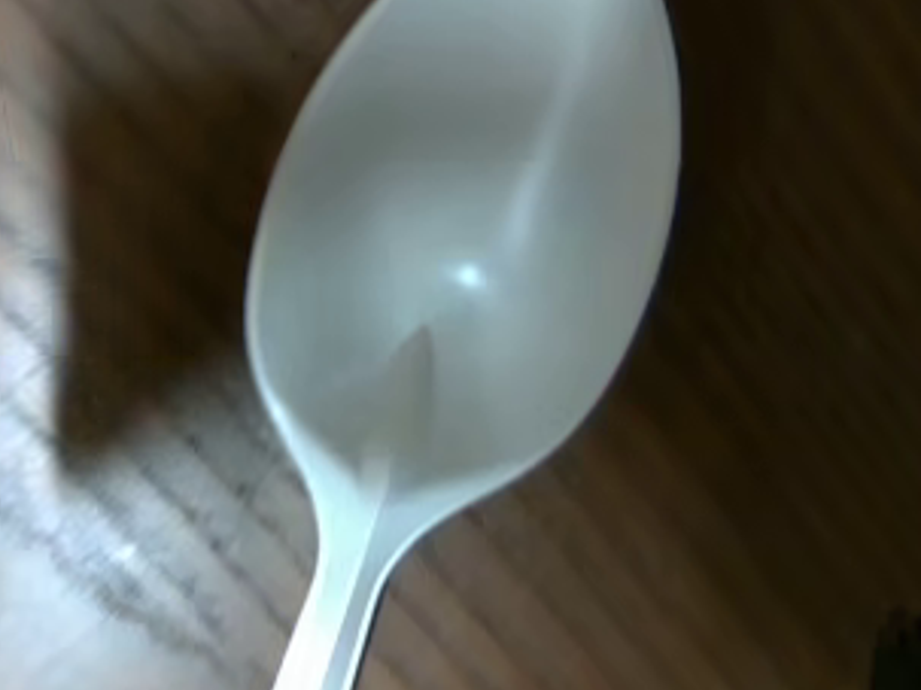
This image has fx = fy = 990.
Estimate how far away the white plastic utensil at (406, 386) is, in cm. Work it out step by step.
True span ≈ 3.4 cm
Edges: (247, 318), (552, 449)
Span in pixels = √((552 − 247)² + (449 − 318)²) = 332 px
Distance = focal length × true span ÷ span in pixels = 990 × 3.4 ÷ 332 = 10.1 cm
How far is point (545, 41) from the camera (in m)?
0.09
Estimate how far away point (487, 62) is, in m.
0.09
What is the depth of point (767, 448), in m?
0.11
